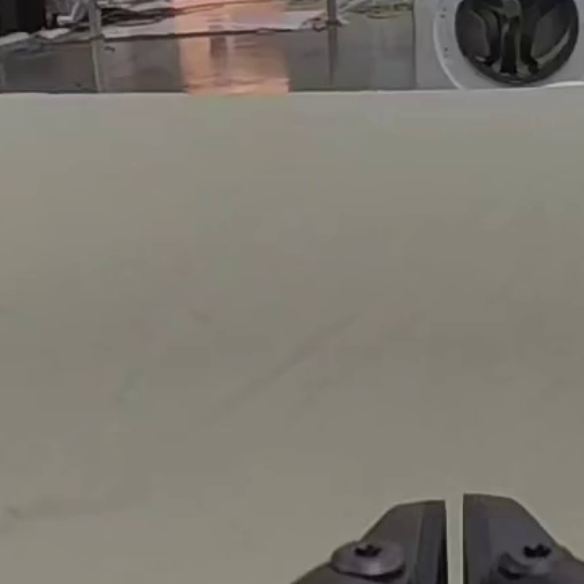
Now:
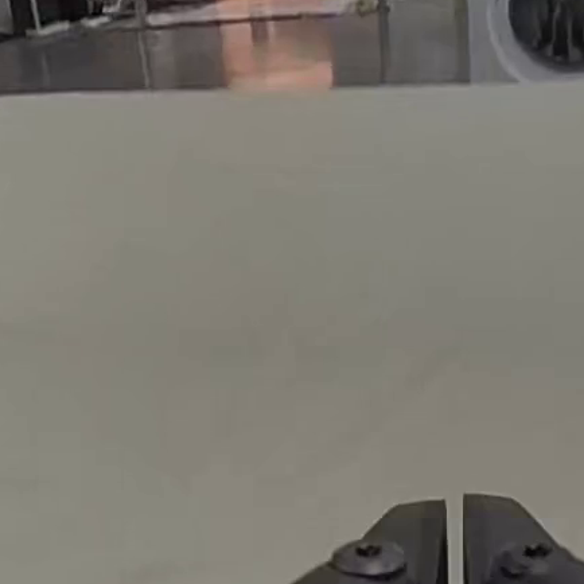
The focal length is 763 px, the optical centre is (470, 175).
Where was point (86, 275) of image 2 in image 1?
[14, 254]
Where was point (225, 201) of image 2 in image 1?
[151, 190]
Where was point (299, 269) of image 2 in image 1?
[211, 251]
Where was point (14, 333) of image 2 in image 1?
out of view
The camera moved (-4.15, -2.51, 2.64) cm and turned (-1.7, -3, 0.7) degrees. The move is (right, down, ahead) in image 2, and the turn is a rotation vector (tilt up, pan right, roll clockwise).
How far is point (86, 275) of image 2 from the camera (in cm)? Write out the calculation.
Same point in image 1: (14, 254)
Lens distortion: too large to triangulate
Estimated depth ≈ 53.6 cm
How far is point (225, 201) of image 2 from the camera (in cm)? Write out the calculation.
Same point in image 1: (151, 190)
Lens distortion: too large to triangulate
Estimated depth ≈ 65.8 cm
